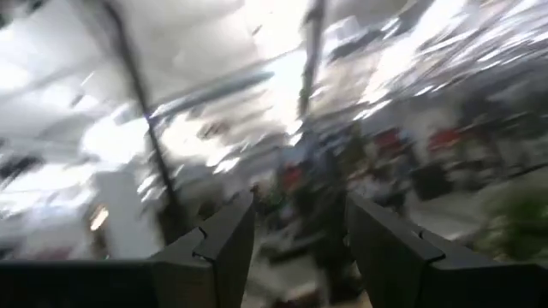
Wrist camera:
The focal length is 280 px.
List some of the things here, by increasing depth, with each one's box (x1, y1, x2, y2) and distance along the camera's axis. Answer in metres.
1. white panel: [0, 0, 100, 75], 2.310 m
2. white panel: [77, 62, 132, 101], 2.940 m
3. white panel: [137, 13, 259, 101], 2.958 m
4. black metal pole: [299, 0, 325, 117], 2.982 m
5. white panel: [0, 97, 67, 137], 2.998 m
6. white panel: [95, 172, 163, 259], 4.290 m

